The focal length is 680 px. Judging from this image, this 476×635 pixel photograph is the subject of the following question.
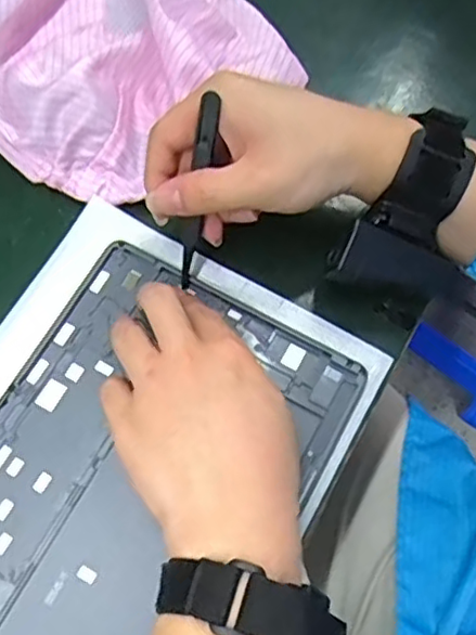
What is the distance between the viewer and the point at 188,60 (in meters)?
0.408

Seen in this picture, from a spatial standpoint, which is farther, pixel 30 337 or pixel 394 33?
pixel 394 33

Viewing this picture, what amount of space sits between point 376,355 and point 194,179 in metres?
0.142

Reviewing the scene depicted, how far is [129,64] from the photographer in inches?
16.86

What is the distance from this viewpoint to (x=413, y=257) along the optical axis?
0.375m

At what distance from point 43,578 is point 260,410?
14.2 centimetres

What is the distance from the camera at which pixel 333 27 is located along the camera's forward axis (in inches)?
19.11

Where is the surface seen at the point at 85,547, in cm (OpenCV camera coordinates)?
(-7.7, 11.7, 34.2)

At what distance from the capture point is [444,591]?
0.484 meters

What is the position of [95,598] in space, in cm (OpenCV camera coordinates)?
(-7.1, 14.0, 33.4)

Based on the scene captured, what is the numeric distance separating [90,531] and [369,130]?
24.8 centimetres

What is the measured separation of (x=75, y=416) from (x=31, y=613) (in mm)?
100

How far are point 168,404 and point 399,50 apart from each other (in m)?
0.321

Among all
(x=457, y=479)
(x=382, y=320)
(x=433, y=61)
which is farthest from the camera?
(x=457, y=479)

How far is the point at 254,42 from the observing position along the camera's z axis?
0.454 metres

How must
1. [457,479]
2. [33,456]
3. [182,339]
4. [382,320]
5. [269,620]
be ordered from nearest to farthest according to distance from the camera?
[269,620] < [182,339] < [33,456] < [382,320] < [457,479]

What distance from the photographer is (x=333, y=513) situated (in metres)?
0.598

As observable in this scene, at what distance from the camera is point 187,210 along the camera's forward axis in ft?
1.162

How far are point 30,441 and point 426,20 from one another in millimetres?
399

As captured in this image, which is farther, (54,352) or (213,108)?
(54,352)

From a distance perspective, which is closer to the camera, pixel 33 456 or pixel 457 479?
pixel 33 456

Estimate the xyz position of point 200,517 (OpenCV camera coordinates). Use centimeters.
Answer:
(-1.5, 8.0, 27.0)

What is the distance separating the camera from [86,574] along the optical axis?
1.106ft
